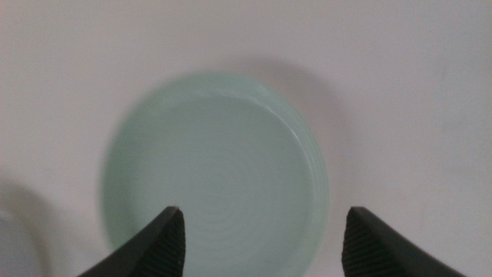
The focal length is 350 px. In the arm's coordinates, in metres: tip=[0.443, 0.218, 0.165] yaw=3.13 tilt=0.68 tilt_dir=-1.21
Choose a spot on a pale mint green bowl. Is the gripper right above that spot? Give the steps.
Pale mint green bowl: pixel (216, 155)
Spot straight below the gripper: (309, 236)
Offset right in the image ≈ -0.070 m
Offset up in the image ≈ 0.063 m
Image right, in the arm's axes = (cos(yaw), sin(yaw)) = (cos(3.13), sin(3.13)) = (-1.000, 0.012)
Image up, in the arm's axes = (-sin(yaw), cos(yaw)) = (-0.012, -1.000)
Move = offset right × image right + offset up × image up = -0.070 × (-1.000, 0.012) + 0.063 × (-0.012, -1.000) = (0.069, -0.064) m
Target = tip + move = (0.443, 0.218) + (0.069, -0.064) = (0.512, 0.154) m
Distance to move = √(0.069² + (-0.064)²) = 0.094 m
Lined up (within 0.02 m)? 0.094 ≥ 0.02, so no
